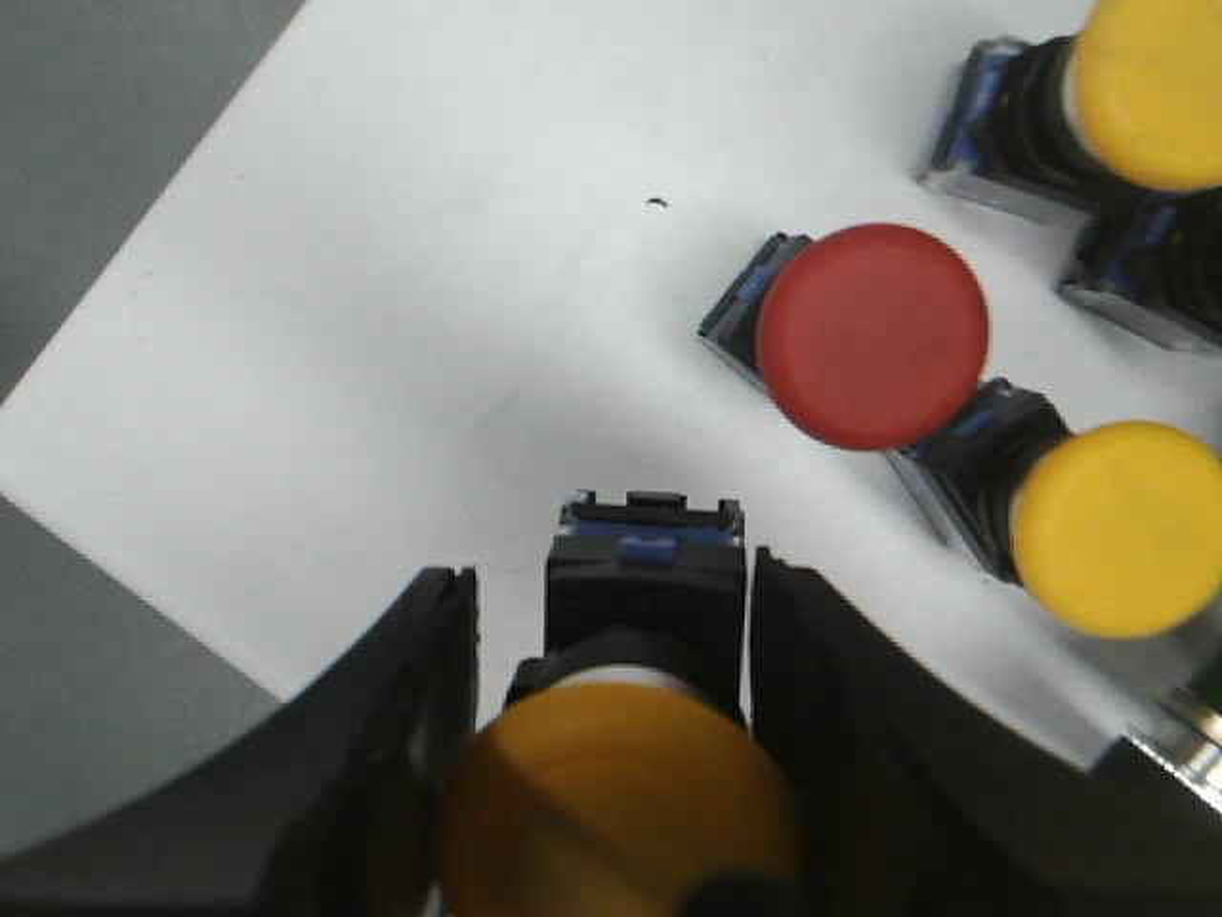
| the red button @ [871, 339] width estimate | 3.8 centimeters |
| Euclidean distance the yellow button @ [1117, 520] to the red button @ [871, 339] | 5.2 centimeters |
